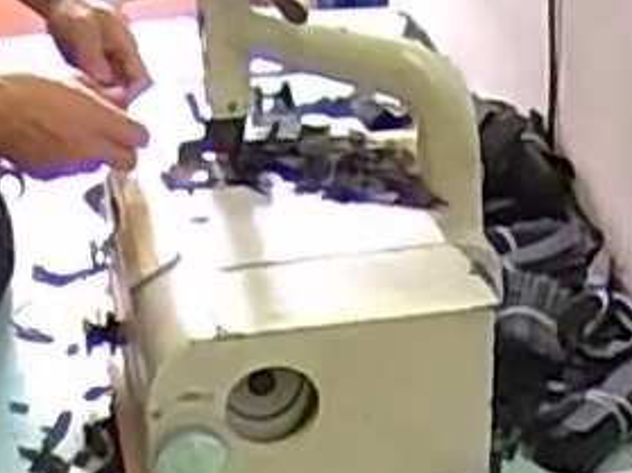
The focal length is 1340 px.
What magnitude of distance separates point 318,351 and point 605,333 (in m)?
0.32

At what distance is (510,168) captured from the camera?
1.17 meters

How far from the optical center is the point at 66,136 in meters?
0.91

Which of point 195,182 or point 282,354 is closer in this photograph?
point 282,354

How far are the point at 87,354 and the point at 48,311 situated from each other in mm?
124

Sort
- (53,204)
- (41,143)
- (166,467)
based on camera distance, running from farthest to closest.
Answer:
1. (53,204)
2. (41,143)
3. (166,467)

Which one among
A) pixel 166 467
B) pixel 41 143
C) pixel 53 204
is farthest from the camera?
pixel 53 204

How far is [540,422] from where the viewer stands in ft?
3.00

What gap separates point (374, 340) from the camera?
2.634ft

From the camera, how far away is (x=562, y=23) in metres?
1.19

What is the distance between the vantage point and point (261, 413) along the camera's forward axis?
83.0 centimetres

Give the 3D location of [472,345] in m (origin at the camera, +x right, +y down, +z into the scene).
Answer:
(0.094, 0.066, 0.821)

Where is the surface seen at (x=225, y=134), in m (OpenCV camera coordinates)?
(-0.065, -0.073, 0.961)

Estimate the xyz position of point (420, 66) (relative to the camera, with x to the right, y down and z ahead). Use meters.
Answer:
(0.069, -0.114, 0.899)

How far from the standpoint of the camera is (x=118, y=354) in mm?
960

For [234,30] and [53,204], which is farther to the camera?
[53,204]

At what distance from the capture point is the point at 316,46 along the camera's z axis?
0.91 m

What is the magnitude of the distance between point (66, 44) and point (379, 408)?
1.255 feet

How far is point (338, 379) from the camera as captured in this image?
2.644 feet

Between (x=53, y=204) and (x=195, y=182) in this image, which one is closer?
(x=195, y=182)

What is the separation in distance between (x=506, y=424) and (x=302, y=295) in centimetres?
18.3

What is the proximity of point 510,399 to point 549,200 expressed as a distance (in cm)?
25.9

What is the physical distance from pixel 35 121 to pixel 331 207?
0.21 m
